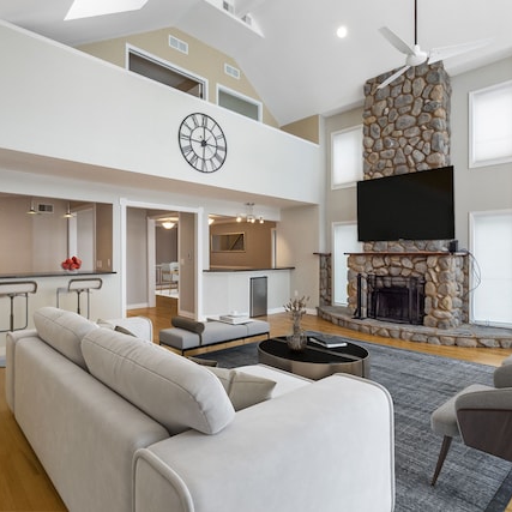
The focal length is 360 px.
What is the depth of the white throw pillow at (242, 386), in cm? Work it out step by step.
Opposite edges: (208, 368), (275, 386)
Physical span ≈ 32.3 cm
Span in the image = √((275 - 208)² + (386 - 368)²) = 69 px
Distance from the camera = focal length · physical span / span in the image = 360 · 32.3 / 69 = 168.5 cm
